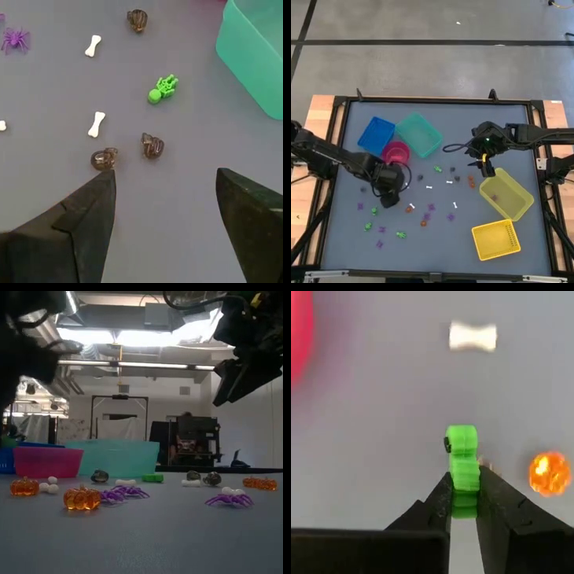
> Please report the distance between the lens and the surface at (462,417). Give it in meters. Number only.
0.148
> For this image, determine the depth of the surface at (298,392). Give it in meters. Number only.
0.139
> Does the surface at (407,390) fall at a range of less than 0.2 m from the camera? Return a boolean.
true
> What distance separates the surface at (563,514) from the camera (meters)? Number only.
0.162
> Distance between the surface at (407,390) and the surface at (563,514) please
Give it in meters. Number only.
0.125
